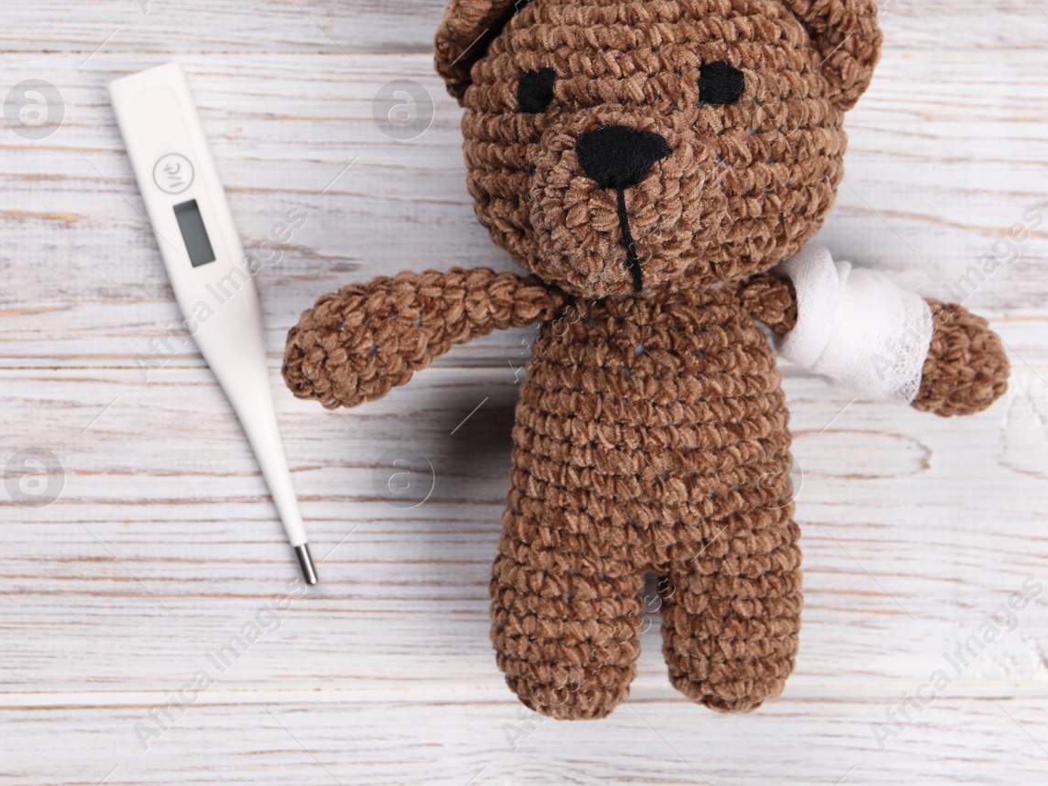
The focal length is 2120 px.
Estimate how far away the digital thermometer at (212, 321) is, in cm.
49.5
